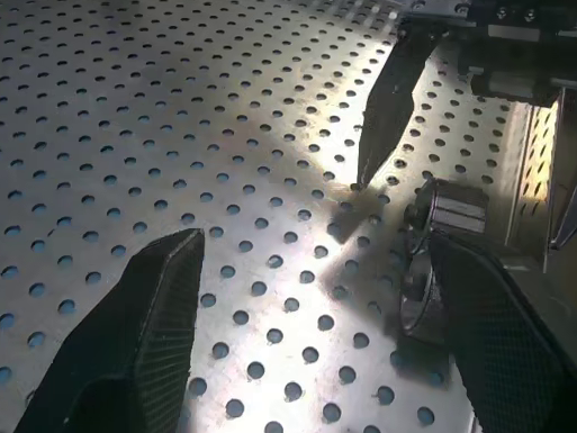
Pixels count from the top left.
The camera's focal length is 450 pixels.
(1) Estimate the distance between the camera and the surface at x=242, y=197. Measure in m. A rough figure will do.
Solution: The camera is 0.23 m from the surface at x=242, y=197.
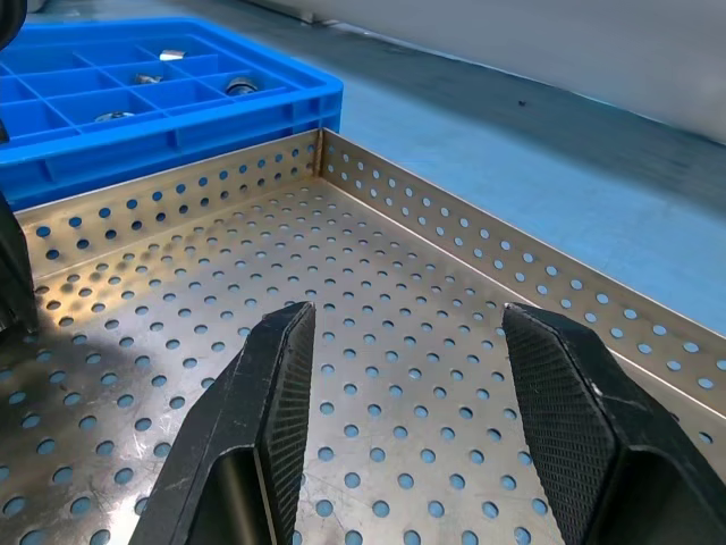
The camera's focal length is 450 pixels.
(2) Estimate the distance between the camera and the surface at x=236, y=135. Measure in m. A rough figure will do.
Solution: The camera is 0.28 m from the surface at x=236, y=135.
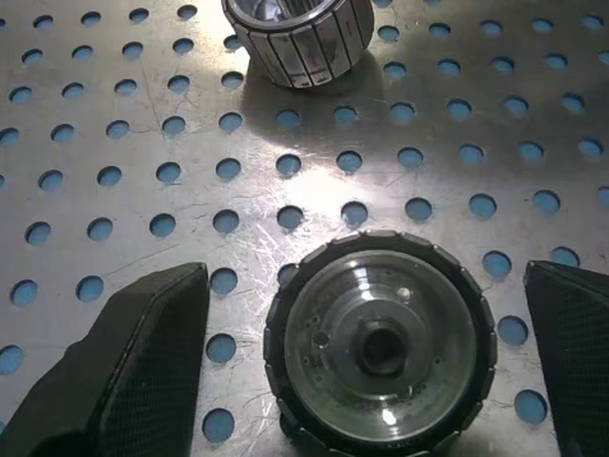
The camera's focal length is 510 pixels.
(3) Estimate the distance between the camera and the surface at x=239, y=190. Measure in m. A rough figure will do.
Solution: The camera is 0.12 m from the surface at x=239, y=190.
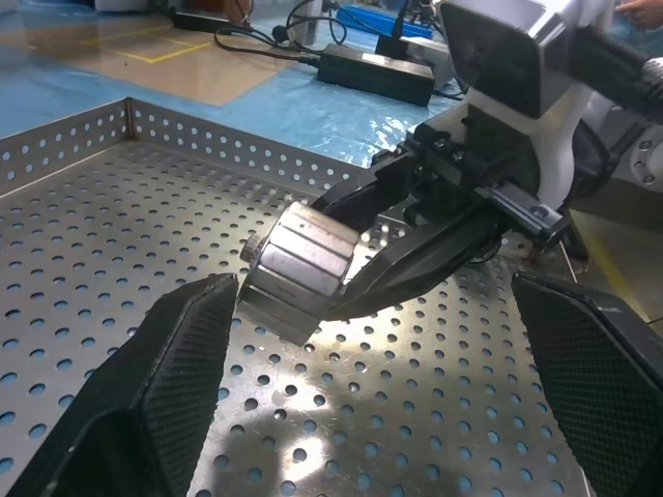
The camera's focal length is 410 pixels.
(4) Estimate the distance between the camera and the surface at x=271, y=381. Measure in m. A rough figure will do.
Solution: The camera is 0.20 m from the surface at x=271, y=381.
